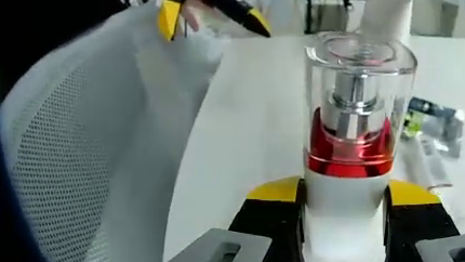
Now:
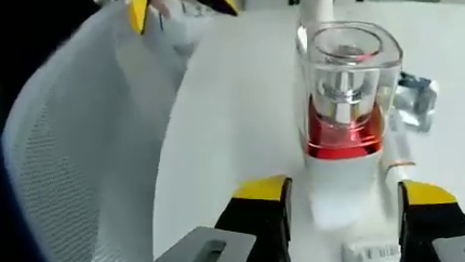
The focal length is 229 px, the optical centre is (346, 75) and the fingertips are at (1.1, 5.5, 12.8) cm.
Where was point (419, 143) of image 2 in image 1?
[451, 167]
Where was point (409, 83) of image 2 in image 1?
[435, 112]
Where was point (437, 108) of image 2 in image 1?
[463, 136]
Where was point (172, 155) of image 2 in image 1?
[192, 170]
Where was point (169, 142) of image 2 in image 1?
[189, 156]
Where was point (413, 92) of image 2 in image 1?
[440, 121]
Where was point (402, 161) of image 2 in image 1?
[437, 183]
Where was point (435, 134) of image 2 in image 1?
[464, 160]
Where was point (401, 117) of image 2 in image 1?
[434, 143]
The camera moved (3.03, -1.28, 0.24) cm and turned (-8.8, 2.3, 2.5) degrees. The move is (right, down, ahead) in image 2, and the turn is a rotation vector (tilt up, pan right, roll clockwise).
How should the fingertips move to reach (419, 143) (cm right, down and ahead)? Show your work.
Match in image 1: (451, 167)
Lens distortion: too large to triangulate
Depth by eye ≈ 25.6 cm
Right of the camera ≈ 8.6 cm
Down from the camera ≈ 8.1 cm
Offset = (right, down, depth) - fingertips = (8.6, 8.1, 25.6) - (1.1, 5.5, 12.8) = (7.5, 2.6, 12.8) cm
Between the fingers? no
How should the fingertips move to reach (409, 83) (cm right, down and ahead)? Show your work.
Match in image 1: (435, 112)
Lens distortion: too large to triangulate
Depth by eye ≈ 34.5 cm
Right of the camera = (x - centre x) · depth / focal length = (409 - 346) · 34.5 / 229 = 9.5 cm
Down from the camera = (y - centre y) · depth / focal length = (83 - 75) · 34.5 / 229 = 1.2 cm
Offset = (right, down, depth) - fingertips = (9.5, 1.2, 34.5) - (1.1, 5.5, 12.8) = (8.4, -4.3, 21.7) cm
Between the fingers? no
